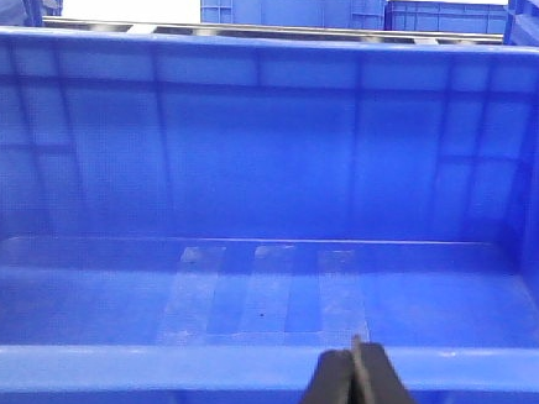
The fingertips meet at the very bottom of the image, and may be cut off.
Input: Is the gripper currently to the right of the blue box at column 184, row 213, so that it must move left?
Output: Yes.
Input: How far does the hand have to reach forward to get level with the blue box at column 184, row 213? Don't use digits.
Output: Thirty-five centimetres.
